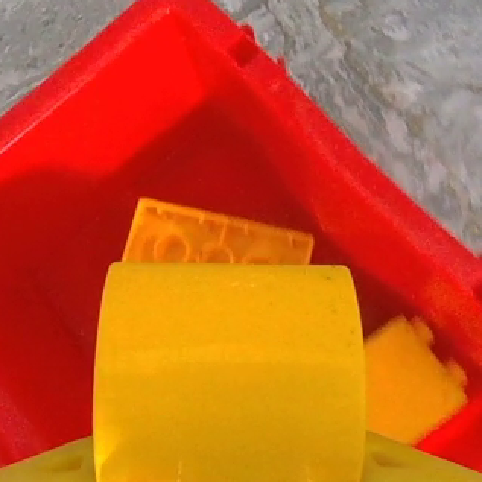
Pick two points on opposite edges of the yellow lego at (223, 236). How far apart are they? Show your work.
True span ≈ 6.3 cm
Endpoints: (132, 229), (312, 244)
Apparent span = √((312 − 132)² + (244 − 229)²) = 181 px
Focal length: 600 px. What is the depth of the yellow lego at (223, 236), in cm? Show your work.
Depth = focal length × true span / apparent span = 600 × 6.3 / 181 = 20.9 cm
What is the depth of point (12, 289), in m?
0.216
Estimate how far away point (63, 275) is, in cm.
22.7
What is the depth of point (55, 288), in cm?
22.7
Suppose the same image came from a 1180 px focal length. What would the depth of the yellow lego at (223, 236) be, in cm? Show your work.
Depth = focal length × true span / apparent span = 1180 × 6.3 / 181 = 41.1 cm
